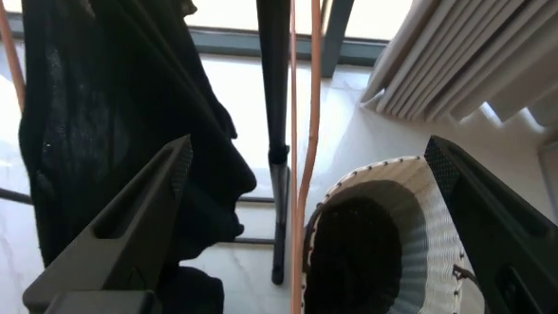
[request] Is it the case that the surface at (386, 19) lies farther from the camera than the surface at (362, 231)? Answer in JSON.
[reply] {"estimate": true}
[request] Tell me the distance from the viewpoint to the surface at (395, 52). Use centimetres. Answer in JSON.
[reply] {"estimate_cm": 85.1}
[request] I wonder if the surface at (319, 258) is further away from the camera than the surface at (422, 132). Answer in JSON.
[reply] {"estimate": false}
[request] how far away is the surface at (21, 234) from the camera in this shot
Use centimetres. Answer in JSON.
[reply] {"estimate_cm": 97.5}
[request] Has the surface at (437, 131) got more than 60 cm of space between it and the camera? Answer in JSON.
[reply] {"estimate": true}
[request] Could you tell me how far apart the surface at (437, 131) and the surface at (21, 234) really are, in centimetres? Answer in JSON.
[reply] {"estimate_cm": 144.6}
